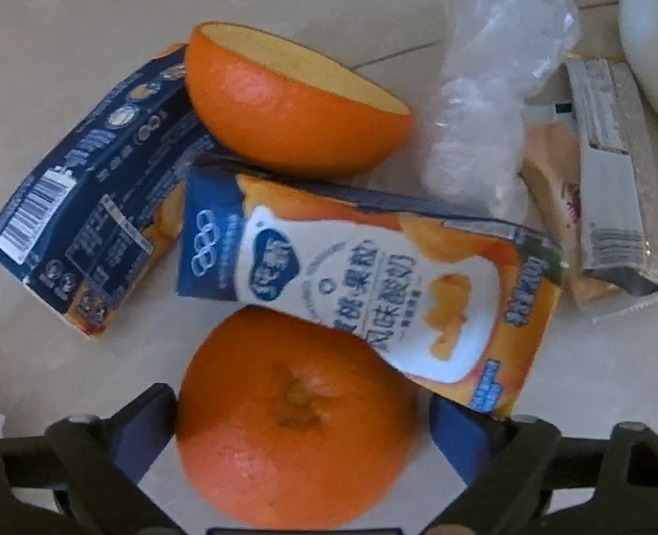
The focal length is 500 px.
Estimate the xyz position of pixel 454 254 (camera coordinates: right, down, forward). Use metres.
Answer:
(0.030, -0.003, 0.115)

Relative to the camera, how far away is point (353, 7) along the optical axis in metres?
0.243

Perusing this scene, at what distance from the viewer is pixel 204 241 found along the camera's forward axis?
126mm

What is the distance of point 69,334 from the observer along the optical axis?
0.167m

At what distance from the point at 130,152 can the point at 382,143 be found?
0.081m

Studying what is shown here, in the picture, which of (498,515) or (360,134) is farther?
(360,134)

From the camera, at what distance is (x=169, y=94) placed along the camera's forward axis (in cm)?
15.8

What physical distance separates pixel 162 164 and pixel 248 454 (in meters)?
0.100

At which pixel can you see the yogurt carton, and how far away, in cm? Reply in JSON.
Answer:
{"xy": [371, 280], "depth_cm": 11.8}

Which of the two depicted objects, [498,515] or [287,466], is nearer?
[498,515]

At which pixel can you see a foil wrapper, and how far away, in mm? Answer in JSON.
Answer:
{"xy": [612, 180], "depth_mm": 174}

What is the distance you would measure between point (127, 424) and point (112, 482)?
38 millimetres

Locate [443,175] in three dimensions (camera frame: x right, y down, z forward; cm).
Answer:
(3.6, -2.9, 15.3)

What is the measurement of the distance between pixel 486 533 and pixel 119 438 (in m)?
0.082

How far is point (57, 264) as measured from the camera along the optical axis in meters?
0.139

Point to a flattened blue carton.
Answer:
[90, 213]

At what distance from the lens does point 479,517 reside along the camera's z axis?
66mm

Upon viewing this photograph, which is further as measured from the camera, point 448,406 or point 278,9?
point 278,9

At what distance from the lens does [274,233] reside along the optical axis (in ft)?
0.401

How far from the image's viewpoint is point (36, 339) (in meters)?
0.165
